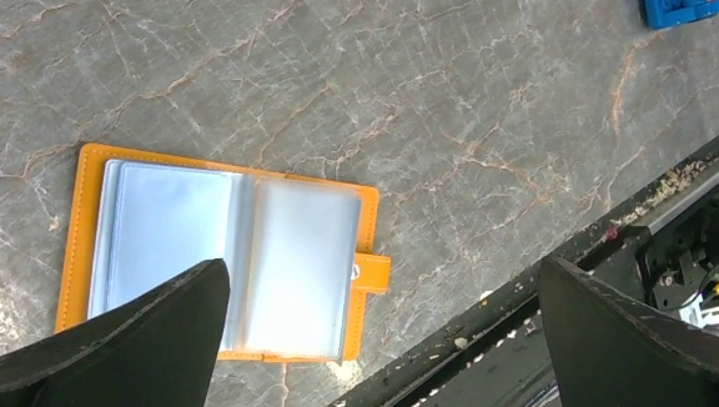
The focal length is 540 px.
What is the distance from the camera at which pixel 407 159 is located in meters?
0.345

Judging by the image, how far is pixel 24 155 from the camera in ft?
0.831

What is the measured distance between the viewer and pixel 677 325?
0.094 m

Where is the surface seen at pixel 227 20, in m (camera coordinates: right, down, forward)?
(-0.070, -0.097, 0.292)

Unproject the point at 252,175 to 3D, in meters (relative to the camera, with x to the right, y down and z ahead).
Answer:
(-0.058, -0.015, 0.298)

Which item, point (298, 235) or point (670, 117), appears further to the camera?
point (670, 117)

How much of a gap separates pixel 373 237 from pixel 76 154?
0.530ft

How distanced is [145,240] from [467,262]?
205 mm

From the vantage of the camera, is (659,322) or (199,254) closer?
(659,322)

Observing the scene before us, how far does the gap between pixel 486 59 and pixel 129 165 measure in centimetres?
23.9

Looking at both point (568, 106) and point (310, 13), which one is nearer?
point (310, 13)

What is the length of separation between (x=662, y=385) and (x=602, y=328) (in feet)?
0.074

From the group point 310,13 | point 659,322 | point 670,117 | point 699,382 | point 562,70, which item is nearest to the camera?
point 699,382

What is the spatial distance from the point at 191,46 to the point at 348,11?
0.095 meters

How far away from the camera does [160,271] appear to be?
0.894 feet

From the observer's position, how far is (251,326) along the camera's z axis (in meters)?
0.291

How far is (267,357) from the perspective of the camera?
0.302 m

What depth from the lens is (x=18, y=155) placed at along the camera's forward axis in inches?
9.93

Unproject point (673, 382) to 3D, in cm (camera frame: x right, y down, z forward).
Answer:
(4.7, 2.7, 7.7)

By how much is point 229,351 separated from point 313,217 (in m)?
0.085

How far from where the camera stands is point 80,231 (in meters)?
0.262

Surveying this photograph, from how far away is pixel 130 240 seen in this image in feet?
0.872

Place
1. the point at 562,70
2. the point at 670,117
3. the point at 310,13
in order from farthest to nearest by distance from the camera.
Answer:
1. the point at 670,117
2. the point at 562,70
3. the point at 310,13
